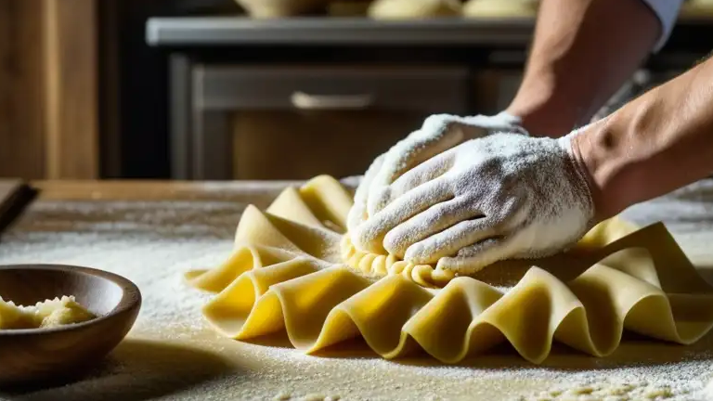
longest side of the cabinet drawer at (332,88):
0.37m
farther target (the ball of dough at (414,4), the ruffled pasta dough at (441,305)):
the ball of dough
